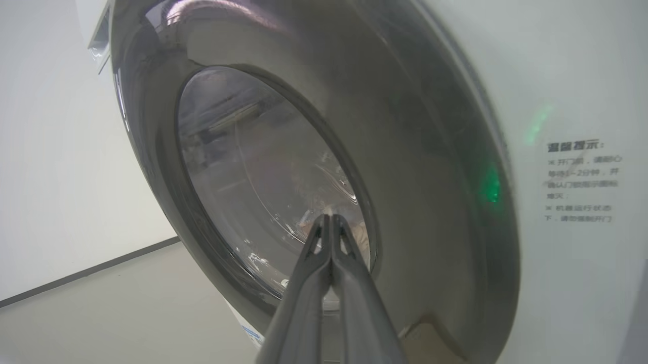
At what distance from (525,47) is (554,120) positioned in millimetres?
38

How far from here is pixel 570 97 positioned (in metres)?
0.11

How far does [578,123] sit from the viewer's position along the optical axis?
112 millimetres

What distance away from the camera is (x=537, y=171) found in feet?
0.44

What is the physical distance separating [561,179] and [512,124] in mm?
39

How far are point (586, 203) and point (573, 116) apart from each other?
0.159 feet

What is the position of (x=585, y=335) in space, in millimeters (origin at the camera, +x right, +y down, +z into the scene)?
(182, 92, 159)

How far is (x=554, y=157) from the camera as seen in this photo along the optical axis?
0.12 metres

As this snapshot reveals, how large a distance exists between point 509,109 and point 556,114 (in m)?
0.02

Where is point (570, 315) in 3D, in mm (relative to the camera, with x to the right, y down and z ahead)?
(169, 76, 159)

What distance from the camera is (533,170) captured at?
136mm

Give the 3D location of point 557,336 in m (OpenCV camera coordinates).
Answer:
(0.173, 0.099, 0.172)

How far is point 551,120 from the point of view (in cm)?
11.9

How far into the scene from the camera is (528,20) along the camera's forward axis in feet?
0.34

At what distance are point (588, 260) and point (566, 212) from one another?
34 millimetres

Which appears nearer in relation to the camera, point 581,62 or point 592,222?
point 581,62

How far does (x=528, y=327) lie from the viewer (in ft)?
0.60

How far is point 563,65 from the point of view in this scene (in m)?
0.10

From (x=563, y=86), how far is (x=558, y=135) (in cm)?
2.4

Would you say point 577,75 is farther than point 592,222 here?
No
